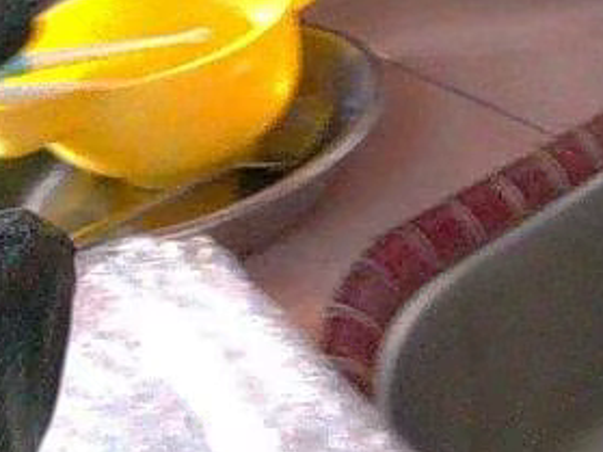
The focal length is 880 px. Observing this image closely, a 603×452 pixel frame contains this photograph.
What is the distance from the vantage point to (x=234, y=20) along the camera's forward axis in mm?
348

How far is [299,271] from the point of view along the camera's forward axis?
27.6cm

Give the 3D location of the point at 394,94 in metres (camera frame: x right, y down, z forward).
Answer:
(0.039, -0.055, 0.357)

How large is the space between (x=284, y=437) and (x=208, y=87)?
0.421 ft

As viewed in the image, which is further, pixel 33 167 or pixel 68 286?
pixel 33 167

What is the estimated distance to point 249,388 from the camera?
0.672 ft

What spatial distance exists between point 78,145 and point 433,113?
13.8 cm

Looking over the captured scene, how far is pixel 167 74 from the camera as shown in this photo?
26.9 cm

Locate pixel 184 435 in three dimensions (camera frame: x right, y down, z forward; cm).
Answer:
(-2.7, 4.9, 20.2)

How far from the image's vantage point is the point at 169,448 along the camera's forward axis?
20.1cm

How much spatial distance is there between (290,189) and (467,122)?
10.3 centimetres

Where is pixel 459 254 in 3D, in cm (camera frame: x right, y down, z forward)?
(5.1, 0.9, 27.9)

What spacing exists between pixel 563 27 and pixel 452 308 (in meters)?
0.160

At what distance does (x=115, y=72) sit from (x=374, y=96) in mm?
102

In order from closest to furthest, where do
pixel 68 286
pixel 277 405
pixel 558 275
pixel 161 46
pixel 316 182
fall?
pixel 68 286 → pixel 277 405 → pixel 316 182 → pixel 558 275 → pixel 161 46

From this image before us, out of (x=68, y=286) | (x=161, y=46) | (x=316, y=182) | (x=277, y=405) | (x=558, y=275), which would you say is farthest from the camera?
(x=161, y=46)

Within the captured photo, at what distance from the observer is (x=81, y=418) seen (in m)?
0.217

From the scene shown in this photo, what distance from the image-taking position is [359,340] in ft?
0.828

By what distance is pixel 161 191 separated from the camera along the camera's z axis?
0.310 metres

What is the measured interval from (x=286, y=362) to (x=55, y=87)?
0.410 feet

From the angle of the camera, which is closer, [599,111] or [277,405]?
[277,405]

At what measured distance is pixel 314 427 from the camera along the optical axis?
7.46 inches

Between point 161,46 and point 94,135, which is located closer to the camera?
point 94,135
